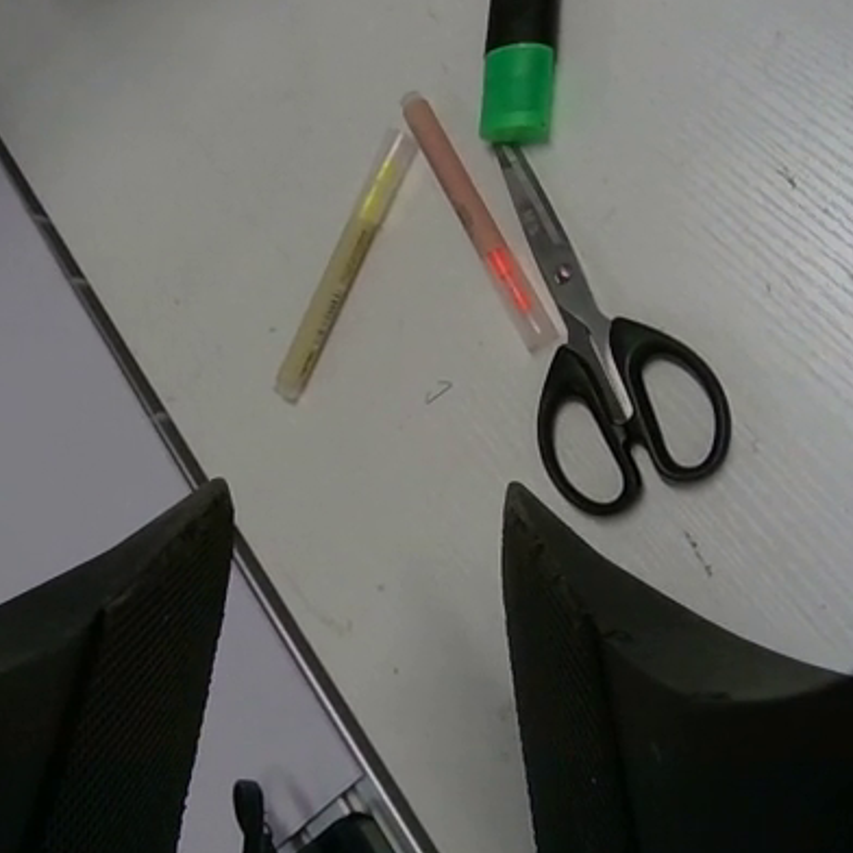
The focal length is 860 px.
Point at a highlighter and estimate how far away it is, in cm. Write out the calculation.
Location: (523, 14)
Edge pixels: (491, 5), (558, 11)
Size in pixels = √((558 - 491)² + (11 - 5)²) = 67 px
Physical size ≈ 2.5 cm
Distance from the camera = focal length · physical size / size in pixels = 860 · 2.5 / 67 = 32.1 cm
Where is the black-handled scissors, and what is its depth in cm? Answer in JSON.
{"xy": [601, 364], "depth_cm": 29.5}
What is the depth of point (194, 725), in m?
0.123
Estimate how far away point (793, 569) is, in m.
0.262
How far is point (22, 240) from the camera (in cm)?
46.4
